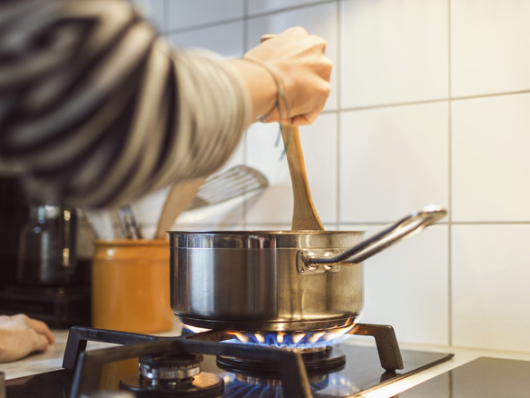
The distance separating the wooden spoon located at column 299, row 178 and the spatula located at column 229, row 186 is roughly 27 cm.
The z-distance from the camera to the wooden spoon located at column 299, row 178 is 102 cm.
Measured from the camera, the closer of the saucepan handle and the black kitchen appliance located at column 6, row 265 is the saucepan handle.
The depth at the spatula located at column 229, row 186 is 128 cm.
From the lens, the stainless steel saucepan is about 90 cm away.
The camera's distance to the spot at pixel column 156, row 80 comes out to 64 cm.
